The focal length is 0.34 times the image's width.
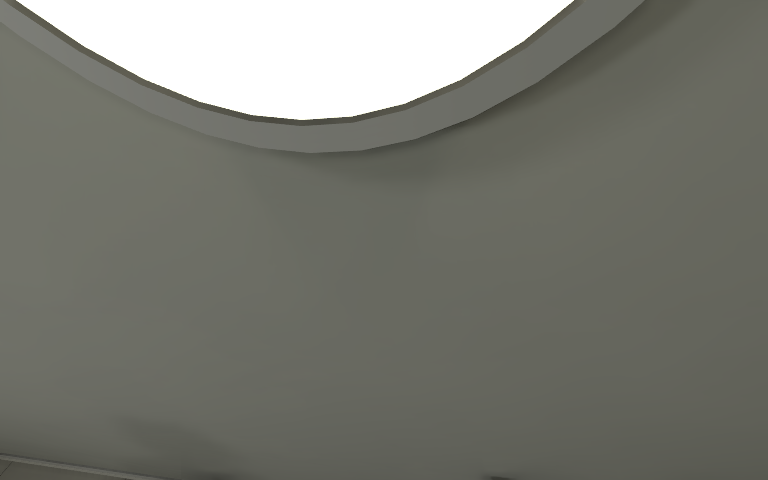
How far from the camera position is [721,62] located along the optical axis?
0.122 metres

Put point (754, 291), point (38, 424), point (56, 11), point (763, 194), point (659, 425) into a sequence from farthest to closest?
point (38, 424)
point (659, 425)
point (754, 291)
point (763, 194)
point (56, 11)

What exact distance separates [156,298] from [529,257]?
353 mm

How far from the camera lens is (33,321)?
1.196 ft

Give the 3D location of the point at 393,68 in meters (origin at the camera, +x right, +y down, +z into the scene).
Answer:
(0.003, -0.062, 0.103)

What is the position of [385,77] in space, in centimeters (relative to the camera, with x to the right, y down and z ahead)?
(0.1, -6.0, 10.6)

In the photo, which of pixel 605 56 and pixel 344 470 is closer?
pixel 605 56

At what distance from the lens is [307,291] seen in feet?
0.851

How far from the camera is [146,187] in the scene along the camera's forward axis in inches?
7.91

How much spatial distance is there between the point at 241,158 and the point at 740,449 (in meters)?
0.682

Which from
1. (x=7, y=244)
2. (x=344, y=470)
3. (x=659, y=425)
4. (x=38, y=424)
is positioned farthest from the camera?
(x=38, y=424)

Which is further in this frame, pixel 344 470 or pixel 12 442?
pixel 12 442

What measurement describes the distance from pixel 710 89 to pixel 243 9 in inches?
7.62

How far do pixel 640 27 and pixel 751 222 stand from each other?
0.470 feet

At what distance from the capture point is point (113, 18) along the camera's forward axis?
0.327ft

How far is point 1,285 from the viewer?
1.029 ft

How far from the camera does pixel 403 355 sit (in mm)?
317

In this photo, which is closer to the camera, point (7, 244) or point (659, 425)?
point (7, 244)

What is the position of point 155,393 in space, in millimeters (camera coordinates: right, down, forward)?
(-399, 268, 501)

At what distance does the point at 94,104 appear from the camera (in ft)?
0.542

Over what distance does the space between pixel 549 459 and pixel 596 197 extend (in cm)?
54.9

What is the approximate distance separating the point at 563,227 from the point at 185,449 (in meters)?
1.082

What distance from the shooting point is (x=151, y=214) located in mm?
218
